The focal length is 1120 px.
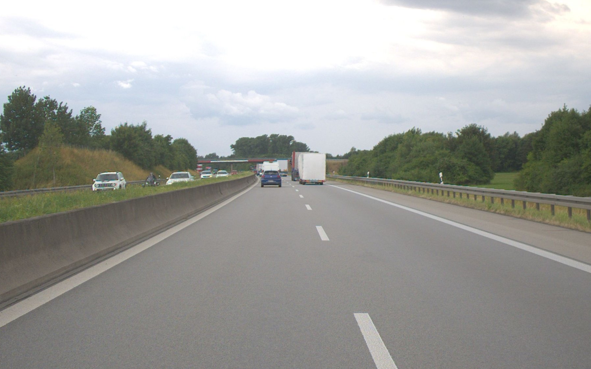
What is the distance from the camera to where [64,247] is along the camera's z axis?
53.2 ft

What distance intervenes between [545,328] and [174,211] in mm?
20381

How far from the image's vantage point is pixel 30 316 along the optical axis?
1146 cm

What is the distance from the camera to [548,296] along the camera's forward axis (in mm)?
13079

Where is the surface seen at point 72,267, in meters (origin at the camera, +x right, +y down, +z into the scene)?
(-3.17, 1.17, 16.01)

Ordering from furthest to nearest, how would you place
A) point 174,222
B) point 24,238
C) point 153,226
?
point 174,222, point 153,226, point 24,238

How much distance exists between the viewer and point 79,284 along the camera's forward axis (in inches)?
564

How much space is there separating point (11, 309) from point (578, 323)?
5.80 metres

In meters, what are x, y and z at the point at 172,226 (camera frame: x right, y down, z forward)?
(-3.07, 1.05, 28.08)

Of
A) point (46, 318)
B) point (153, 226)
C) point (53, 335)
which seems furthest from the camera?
point (153, 226)

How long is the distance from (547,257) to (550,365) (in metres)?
10.4

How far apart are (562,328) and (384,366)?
9.08ft

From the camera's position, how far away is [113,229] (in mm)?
20572

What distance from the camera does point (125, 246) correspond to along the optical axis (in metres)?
20.7

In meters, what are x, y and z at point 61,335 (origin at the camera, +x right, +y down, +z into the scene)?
(-2.08, 1.34, 10.03)

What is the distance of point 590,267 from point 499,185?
26962 mm

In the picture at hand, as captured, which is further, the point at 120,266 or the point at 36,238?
the point at 120,266

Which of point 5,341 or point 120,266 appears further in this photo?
point 120,266

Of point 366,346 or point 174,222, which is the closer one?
point 366,346

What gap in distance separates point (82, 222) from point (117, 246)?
2.05 metres

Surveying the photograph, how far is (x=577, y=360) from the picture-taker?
29.4ft

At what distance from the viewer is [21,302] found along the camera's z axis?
1254cm

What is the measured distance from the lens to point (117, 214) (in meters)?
21.2
